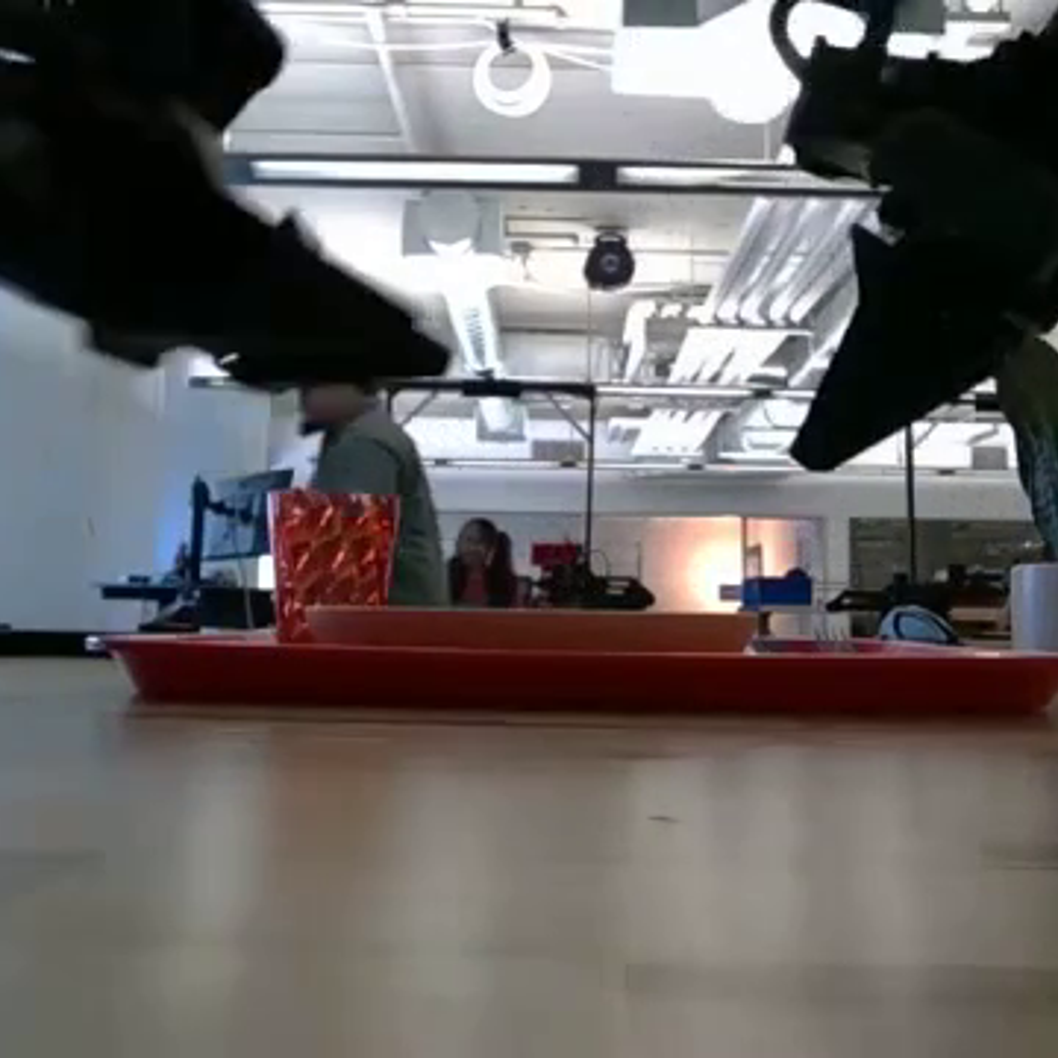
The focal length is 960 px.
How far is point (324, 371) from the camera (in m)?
0.301
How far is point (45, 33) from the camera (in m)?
0.196
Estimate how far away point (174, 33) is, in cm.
26.3
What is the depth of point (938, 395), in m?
0.351
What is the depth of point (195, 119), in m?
0.293
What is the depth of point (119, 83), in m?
0.260
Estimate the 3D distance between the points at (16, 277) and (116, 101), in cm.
5.8
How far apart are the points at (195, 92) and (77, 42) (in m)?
0.084
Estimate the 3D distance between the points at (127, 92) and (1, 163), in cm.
7.9
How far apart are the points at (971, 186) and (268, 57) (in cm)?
21.2
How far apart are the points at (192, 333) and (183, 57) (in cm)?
9.0
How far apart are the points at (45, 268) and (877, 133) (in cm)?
22.6
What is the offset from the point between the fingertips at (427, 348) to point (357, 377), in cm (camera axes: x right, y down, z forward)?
-2.5, 0.5, 2.4
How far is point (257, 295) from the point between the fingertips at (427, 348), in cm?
5.0
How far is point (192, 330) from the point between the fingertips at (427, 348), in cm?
6.4
